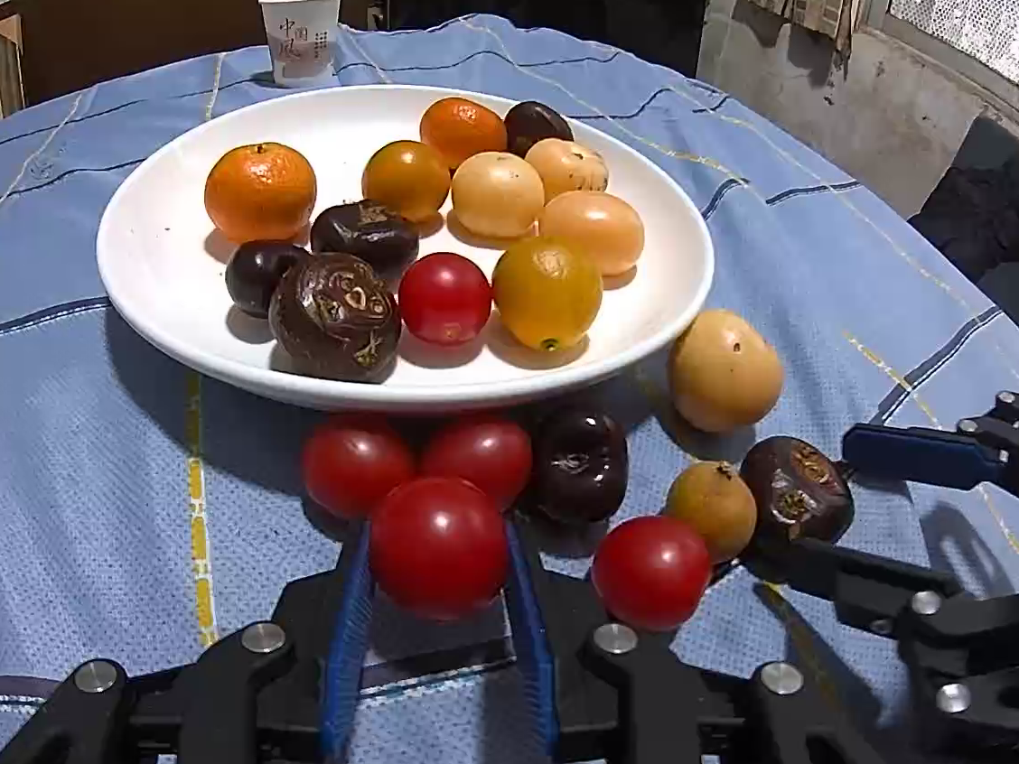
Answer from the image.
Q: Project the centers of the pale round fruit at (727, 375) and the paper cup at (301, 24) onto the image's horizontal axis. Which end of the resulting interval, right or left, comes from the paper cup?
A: Left
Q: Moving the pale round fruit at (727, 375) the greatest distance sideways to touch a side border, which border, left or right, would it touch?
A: Left
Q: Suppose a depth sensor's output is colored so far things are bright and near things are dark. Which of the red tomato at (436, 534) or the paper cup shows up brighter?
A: The paper cup
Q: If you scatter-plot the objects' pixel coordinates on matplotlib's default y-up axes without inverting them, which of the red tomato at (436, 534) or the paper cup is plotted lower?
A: The paper cup
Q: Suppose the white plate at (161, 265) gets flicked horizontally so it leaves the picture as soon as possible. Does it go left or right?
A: Left
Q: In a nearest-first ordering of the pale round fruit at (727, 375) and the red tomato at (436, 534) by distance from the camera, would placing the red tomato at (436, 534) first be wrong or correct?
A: Correct
